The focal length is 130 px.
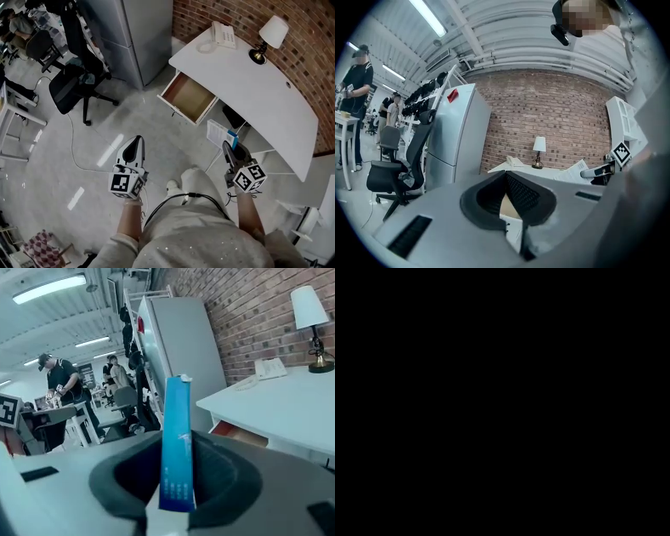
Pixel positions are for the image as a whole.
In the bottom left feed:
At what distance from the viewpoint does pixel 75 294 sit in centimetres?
165.1

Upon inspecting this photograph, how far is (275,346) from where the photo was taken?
58.7 centimetres

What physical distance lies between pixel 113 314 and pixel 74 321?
1.01 m

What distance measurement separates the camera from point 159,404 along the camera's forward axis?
1.45m

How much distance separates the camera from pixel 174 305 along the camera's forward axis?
0.81 meters

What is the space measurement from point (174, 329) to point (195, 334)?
18.7cm

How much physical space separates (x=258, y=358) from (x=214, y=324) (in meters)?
0.52

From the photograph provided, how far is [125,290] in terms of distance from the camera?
1097mm

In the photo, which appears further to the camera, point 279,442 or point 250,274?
point 250,274

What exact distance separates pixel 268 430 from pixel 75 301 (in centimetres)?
343.2

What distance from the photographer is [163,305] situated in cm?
78.7

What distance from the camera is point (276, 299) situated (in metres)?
0.42

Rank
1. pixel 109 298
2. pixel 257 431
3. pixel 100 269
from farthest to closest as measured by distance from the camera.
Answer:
pixel 109 298, pixel 100 269, pixel 257 431

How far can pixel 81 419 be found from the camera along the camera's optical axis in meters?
1.78

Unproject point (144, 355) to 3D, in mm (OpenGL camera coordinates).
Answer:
(-250, 493, -1304)

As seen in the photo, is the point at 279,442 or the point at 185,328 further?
the point at 185,328

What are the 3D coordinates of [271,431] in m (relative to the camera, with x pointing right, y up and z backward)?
(0.246, -0.083, -0.261)
